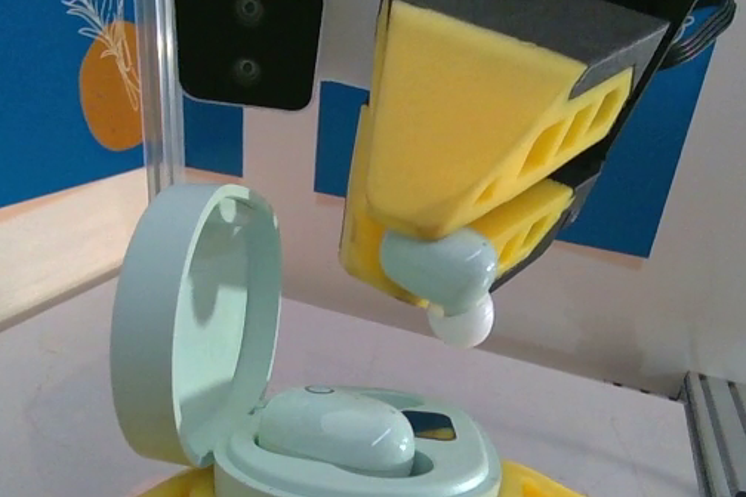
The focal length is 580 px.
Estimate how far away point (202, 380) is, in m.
0.096
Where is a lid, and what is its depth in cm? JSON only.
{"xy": [196, 308], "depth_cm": 9.2}
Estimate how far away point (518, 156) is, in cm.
9.6
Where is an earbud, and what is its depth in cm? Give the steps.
Position in the image: (351, 431)
Endpoints: (263, 410), (414, 447)
Span in the image = sqrt((414 - 263)^2 + (447 - 410)^2) = 155 px
True span ≈ 2.1 cm
Distance from the camera = focal length * true span / span in the image = 580 * 2.1 / 155 = 7.9 cm
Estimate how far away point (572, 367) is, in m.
0.732
